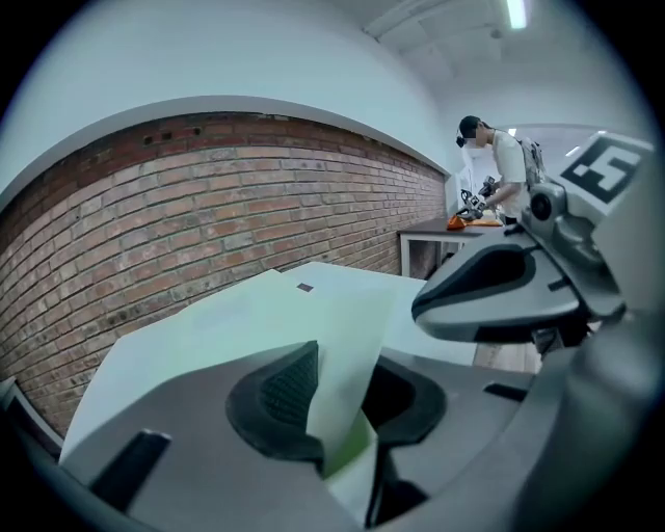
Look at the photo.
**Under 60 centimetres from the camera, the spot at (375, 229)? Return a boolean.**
False

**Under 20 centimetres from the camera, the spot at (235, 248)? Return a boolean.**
False

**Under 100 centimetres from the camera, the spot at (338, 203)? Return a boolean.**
True

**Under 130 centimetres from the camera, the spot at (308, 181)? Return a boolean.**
True

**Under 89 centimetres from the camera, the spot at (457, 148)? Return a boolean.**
False

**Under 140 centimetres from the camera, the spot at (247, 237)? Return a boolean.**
True

